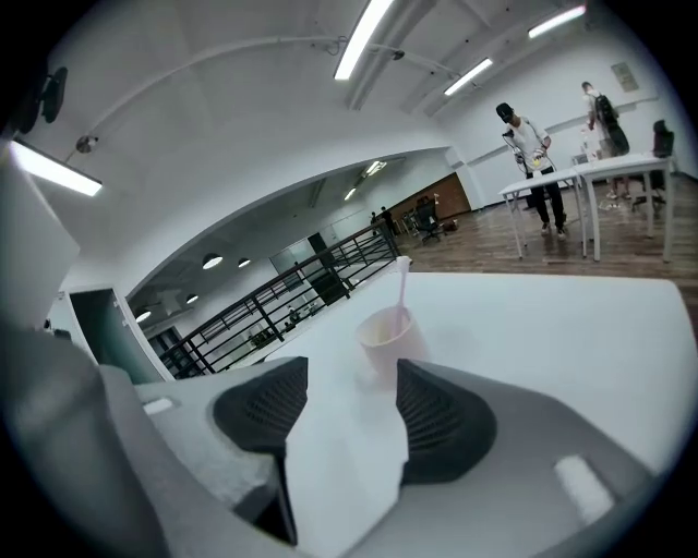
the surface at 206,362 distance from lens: 6.2 feet
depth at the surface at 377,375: 0.8 feet
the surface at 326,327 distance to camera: 1.7 feet
